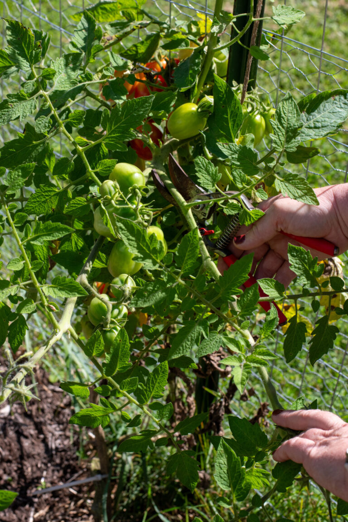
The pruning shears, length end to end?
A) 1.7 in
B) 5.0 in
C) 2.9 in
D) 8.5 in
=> D
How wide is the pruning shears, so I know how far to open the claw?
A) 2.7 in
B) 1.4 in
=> A
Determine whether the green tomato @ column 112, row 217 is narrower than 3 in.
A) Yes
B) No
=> A
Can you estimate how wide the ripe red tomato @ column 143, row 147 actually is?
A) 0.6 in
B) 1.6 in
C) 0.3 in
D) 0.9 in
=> B
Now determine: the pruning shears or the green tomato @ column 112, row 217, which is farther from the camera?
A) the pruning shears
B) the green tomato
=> A
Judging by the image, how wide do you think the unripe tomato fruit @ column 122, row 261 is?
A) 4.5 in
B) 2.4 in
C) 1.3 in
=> C
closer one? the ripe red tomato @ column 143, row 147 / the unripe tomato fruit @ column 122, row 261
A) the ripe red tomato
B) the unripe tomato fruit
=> B
